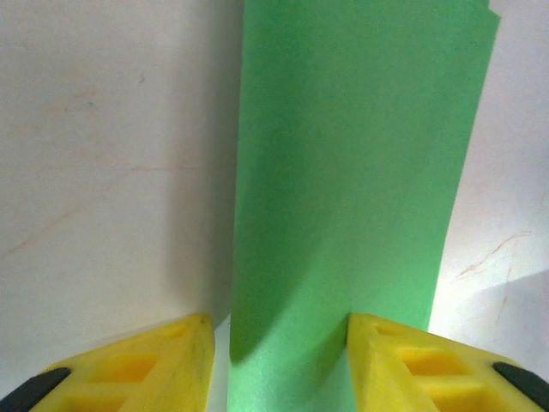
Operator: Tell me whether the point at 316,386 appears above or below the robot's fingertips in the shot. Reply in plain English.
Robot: The point at 316,386 appears below the robot's fingertips in the shot.
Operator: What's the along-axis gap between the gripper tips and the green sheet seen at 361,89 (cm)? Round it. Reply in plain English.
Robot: The green sheet seen at 361,89 lies ahead of the gripper tips, along the gripper axis, by 2cm.
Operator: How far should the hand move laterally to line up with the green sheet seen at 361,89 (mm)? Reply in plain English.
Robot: The lateral offset of the green sheet seen at 361,89 from the gripper fingertips is 21mm to the right.
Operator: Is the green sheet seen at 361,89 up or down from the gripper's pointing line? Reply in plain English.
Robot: For pointing at the green sheet seen at 361,89, the required vertical shift in the end effector's frame is up.
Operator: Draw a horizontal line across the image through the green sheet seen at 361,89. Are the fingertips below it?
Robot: Yes.
